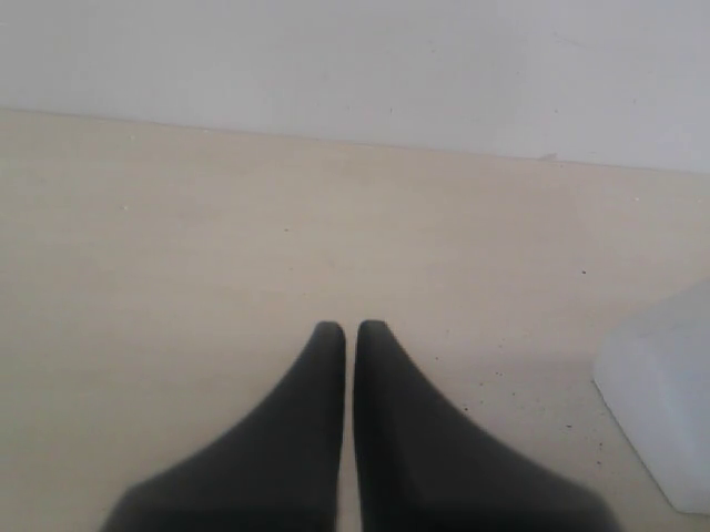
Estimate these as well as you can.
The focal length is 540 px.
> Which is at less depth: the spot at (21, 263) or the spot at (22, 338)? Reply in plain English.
The closer one is the spot at (22, 338).
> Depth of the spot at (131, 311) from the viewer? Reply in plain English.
It's about 39.8 cm away.
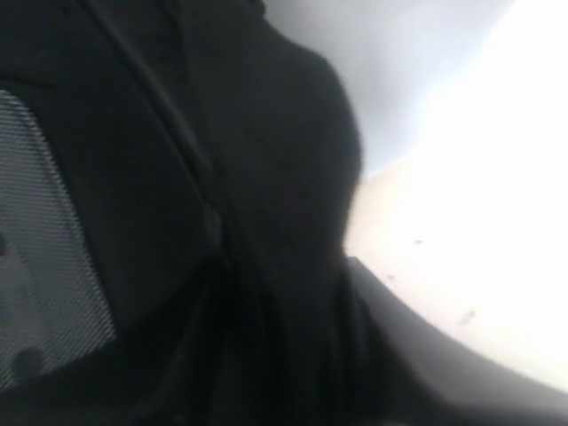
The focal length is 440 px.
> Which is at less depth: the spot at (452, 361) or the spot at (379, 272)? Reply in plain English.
The closer one is the spot at (452, 361).
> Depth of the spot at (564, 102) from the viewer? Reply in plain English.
It's about 23.4 cm away.
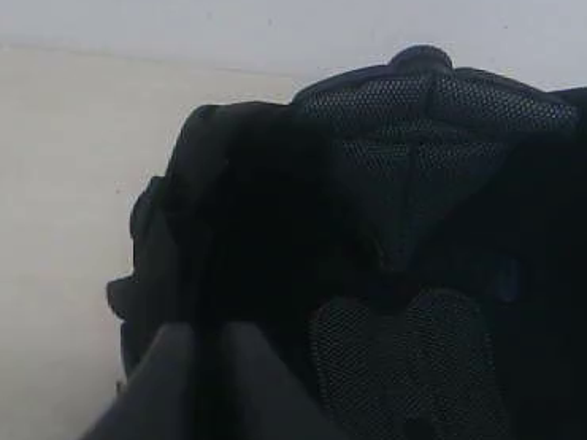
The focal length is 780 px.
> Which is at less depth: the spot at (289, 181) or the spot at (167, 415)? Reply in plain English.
The closer one is the spot at (167, 415).
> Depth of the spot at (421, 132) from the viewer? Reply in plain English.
It's about 29.8 cm away.
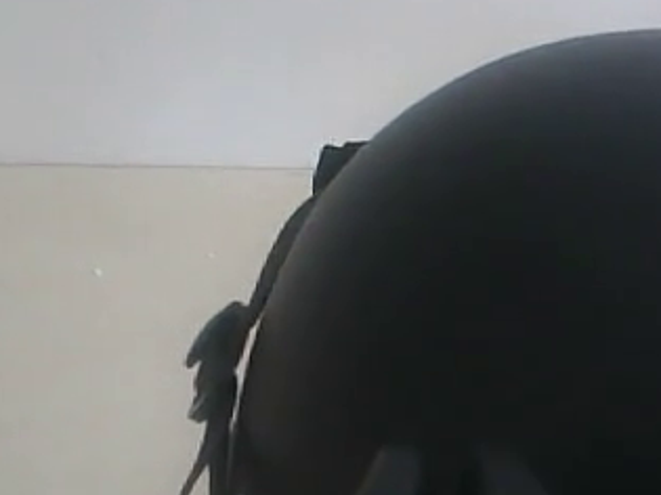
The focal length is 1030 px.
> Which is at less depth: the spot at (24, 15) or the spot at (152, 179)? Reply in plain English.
The closer one is the spot at (24, 15).
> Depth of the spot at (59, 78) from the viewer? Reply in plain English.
It's about 66.5 cm away.
